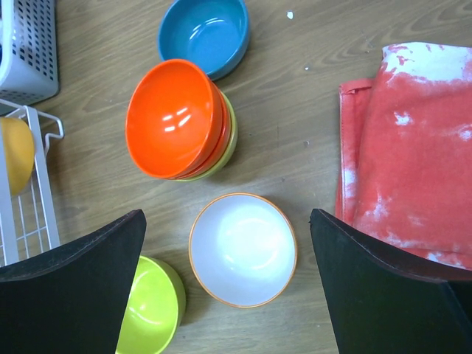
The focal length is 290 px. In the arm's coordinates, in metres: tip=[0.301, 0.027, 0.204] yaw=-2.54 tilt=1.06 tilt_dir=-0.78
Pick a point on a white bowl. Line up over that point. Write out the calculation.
White bowl: pixel (243, 243)
Where the gripper would land: (280, 219)
Offset right in the picture ≈ -0.049 m
Offset up in the picture ≈ -0.025 m
Picture right, in the arm's axes = (cos(yaw), sin(yaw)) = (cos(-2.54), sin(-2.54)) = (-0.824, -0.566)
Picture up, in the arm's axes = (-sin(yaw), cos(yaw)) = (0.566, -0.824)
Move = offset right × picture right + offset up × picture up = -0.049 × (-0.824, -0.566) + (-0.025) × (0.566, -0.824) = (0.026, 0.048) m
Goal = tip + move = (0.301, 0.027) + (0.026, 0.048) = (0.327, 0.075) m
Distance to move = √(0.026² + 0.048²) = 0.055 m
Lined up to begin with (within 0.02 m)? 0.055 ≥ 0.02, so no
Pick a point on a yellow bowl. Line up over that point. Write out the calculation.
Yellow bowl: pixel (18, 143)
Where the gripper would land: (280, 219)
Offset right in the picture ≈ -0.324 m
Offset up in the picture ≈ 0.100 m
Picture right, in the arm's axes = (cos(yaw), sin(yaw)) = (cos(-2.54), sin(-2.54)) = (-0.824, -0.566)
Picture up, in the arm's axes = (-sin(yaw), cos(yaw)) = (0.566, -0.824)
Move = offset right × picture right + offset up × picture up = -0.324 × (-0.824, -0.566) + 0.100 × (0.566, -0.824) = (0.324, 0.101) m
Goal = tip + move = (0.301, 0.027) + (0.324, 0.101) = (0.625, 0.128) m
Distance to move = √(0.324² + 0.101²) = 0.339 m
Lined up to begin with (within 0.02 m)? 0.339 ≥ 0.02, so no
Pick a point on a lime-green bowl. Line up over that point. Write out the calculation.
Lime-green bowl: pixel (155, 311)
Where the gripper would land: (280, 219)
Offset right in the picture ≈ -0.167 m
Offset up in the picture ≈ -0.111 m
Picture right, in the arm's axes = (cos(yaw), sin(yaw)) = (cos(-2.54), sin(-2.54)) = (-0.824, -0.566)
Picture up, in the arm's axes = (-sin(yaw), cos(yaw)) = (0.566, -0.824)
Move = offset right × picture right + offset up × picture up = -0.167 × (-0.824, -0.566) + (-0.111) × (0.566, -0.824) = (0.075, 0.186) m
Goal = tip + move = (0.301, 0.027) + (0.075, 0.186) = (0.376, 0.213) m
Distance to move = √(0.075² + 0.186²) = 0.201 m
Lined up to begin with (within 0.02 m)? 0.201 ≥ 0.02, so no
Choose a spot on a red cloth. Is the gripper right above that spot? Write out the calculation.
Red cloth: pixel (405, 191)
Where the gripper would land: (280, 219)
Offset right in the picture ≈ 0.110 m
Offset up in the picture ≈ 0.022 m
Picture right, in the arm's axes = (cos(yaw), sin(yaw)) = (cos(-2.54), sin(-2.54)) = (-0.824, -0.566)
Picture up, in the arm's axes = (-sin(yaw), cos(yaw)) = (0.566, -0.824)
Move = offset right × picture right + offset up × picture up = 0.110 × (-0.824, -0.566) + 0.022 × (0.566, -0.824) = (-0.078, -0.080) m
Goal = tip + move = (0.301, 0.027) + (-0.078, -0.080) = (0.223, -0.053) m
Distance to move = √((-0.078)² + (-0.080)²) = 0.112 m
Lined up (within 0.02 m)? 0.112 ≥ 0.02, so no
